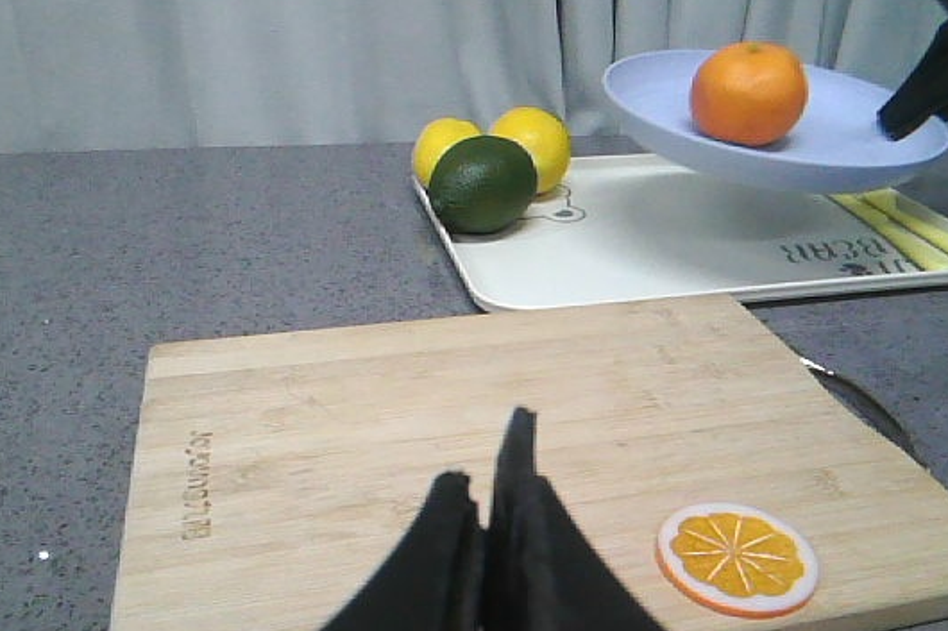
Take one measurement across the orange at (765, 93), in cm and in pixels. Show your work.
True size ≈ 7.2 cm
Edge pixels: (691, 93), (807, 93)
Size in pixels = 807 - 691 = 116 px
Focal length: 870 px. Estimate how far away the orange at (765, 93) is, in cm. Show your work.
Depth = focal length * true size / size in pixels = 870 * 7.2 / 116 = 54.0 cm
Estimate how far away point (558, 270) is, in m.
0.586
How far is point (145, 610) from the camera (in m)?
0.297
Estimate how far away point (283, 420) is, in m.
0.397
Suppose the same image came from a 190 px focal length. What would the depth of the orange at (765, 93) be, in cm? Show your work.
Depth = focal length * true size / size in pixels = 190 * 7.2 / 116 = 11.8 cm
